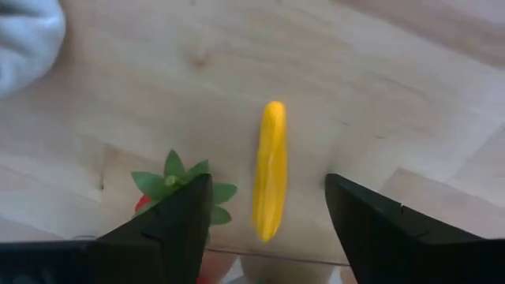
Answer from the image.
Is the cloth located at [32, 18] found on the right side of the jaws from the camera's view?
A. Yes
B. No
B.
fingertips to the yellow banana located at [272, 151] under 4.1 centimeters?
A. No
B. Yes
B.
